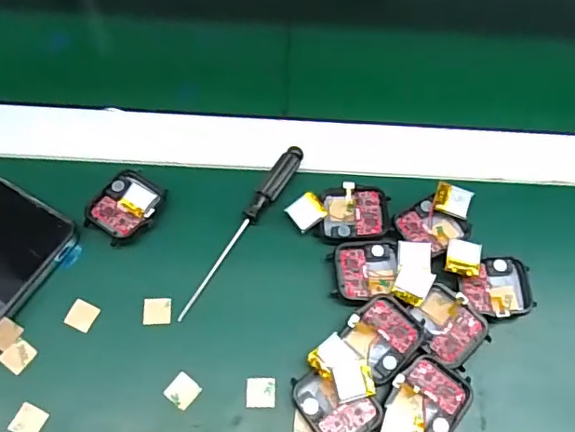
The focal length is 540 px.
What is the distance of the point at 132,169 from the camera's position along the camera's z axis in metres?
0.346

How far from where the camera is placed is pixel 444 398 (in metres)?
0.291

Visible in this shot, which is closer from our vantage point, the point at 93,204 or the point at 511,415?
the point at 511,415

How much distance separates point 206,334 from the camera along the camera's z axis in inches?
12.24

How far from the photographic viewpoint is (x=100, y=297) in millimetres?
317

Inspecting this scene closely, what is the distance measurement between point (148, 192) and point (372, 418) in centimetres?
19.0

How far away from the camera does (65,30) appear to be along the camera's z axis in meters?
0.764

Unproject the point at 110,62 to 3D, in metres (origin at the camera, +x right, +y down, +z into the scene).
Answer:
(-0.272, -0.235, 0.825)

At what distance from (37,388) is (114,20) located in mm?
651

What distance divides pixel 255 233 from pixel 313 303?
56mm

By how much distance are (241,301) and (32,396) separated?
0.407ft

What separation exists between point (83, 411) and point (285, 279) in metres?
0.133

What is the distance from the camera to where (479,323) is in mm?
304

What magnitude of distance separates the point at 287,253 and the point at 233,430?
4.17 inches

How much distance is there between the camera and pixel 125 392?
29.6 centimetres

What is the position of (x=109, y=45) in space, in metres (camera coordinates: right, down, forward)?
(-0.268, -0.257, 0.811)

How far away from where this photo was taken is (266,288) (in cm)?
32.4

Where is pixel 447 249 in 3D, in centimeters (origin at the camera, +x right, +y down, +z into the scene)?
(9.7, 2.0, 32.4)

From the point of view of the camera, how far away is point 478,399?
0.988 ft
